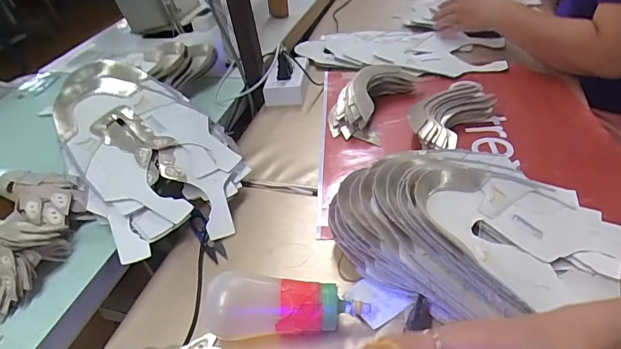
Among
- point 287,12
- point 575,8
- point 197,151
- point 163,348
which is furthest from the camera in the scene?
point 287,12

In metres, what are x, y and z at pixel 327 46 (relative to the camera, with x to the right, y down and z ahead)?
(0.038, -0.277, 0.918)

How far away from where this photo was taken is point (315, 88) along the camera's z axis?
77.4 cm

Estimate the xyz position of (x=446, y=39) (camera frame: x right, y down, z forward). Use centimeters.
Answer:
(27.3, -27.1, 85.3)

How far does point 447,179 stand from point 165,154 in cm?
37.0

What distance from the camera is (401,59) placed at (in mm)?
802

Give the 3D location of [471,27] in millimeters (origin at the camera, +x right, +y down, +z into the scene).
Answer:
(323, -295, 855)

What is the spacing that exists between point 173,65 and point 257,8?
1.229ft

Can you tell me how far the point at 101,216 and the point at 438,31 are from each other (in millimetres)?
712

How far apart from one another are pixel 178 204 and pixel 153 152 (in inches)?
3.62

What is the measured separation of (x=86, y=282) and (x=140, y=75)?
0.312 m

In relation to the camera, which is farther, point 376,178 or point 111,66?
point 111,66

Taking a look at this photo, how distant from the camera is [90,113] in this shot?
23.19 inches

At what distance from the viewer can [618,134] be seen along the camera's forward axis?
766 mm

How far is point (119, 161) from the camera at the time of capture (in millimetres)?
561

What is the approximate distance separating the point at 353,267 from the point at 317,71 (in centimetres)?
50.5

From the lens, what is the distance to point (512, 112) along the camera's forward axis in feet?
2.145

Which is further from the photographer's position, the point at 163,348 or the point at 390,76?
the point at 390,76

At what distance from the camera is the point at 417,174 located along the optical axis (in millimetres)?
453

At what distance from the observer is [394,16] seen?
3.234 feet

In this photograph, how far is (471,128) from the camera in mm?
638

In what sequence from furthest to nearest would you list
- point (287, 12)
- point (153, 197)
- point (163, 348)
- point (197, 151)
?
1. point (287, 12)
2. point (197, 151)
3. point (153, 197)
4. point (163, 348)
